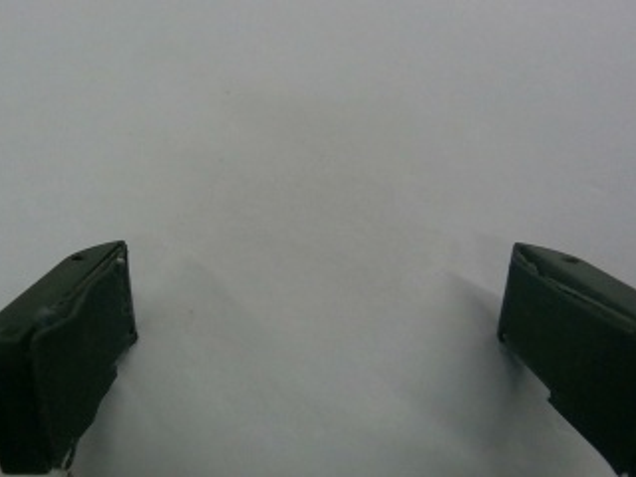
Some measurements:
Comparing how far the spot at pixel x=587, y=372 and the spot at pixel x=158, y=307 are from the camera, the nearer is the spot at pixel x=587, y=372.
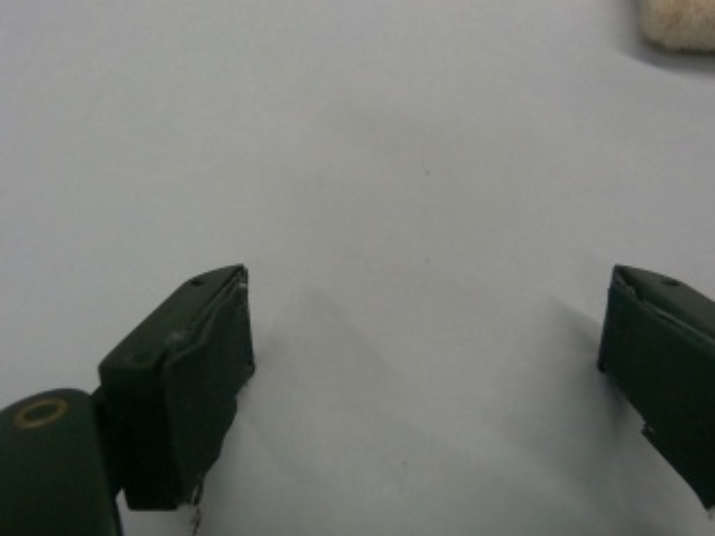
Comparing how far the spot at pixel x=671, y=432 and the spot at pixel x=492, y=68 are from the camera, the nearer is the spot at pixel x=671, y=432.
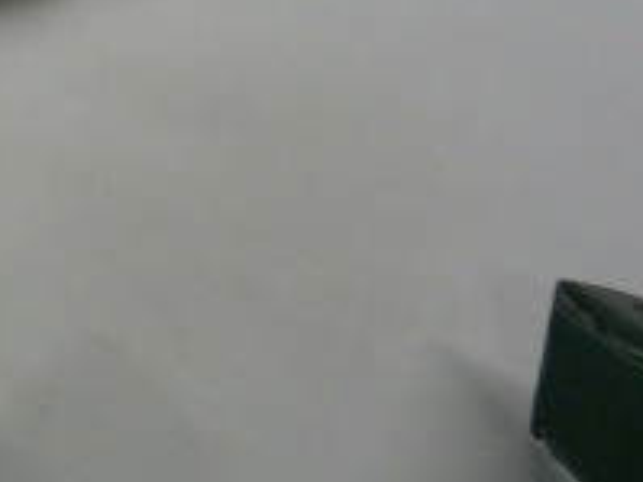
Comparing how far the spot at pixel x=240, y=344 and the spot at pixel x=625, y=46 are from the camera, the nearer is the spot at pixel x=240, y=344.
